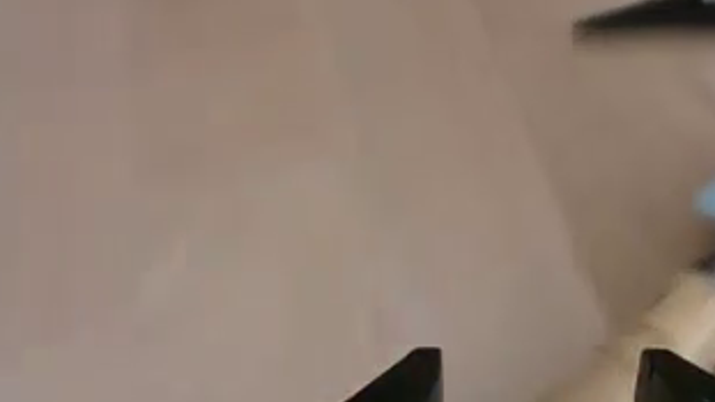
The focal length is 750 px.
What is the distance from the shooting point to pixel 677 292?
0.417ft

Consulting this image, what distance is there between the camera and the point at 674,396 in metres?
0.08

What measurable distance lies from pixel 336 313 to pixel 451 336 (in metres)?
0.02

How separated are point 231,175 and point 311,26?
52mm

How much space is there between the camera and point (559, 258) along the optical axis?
15.1 centimetres

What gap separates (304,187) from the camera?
17.6 centimetres

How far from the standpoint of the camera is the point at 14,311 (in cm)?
17.1

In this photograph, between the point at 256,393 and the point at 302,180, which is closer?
the point at 256,393

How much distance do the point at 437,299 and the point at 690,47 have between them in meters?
0.09

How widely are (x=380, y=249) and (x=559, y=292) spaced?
0.04 metres

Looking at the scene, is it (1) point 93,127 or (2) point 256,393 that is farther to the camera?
(1) point 93,127

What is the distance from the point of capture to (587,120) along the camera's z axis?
0.17 meters

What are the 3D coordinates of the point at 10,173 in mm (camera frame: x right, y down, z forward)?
(-84, -6, 197)

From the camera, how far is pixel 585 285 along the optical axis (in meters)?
0.15

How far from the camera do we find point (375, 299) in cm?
15.4

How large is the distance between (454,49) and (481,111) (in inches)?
0.90

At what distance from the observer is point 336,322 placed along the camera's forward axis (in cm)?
15.3

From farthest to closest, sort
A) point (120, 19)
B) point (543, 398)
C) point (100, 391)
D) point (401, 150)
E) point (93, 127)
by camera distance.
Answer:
point (120, 19) > point (93, 127) > point (401, 150) > point (100, 391) > point (543, 398)

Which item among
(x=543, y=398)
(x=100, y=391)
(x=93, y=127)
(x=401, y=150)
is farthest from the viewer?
(x=93, y=127)

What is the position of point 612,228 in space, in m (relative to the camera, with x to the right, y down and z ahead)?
(0.054, 0.006, 0.152)

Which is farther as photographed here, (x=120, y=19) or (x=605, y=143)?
(x=120, y=19)

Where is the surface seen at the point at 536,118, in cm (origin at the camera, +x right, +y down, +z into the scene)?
(4.3, -2.0, 17.4)
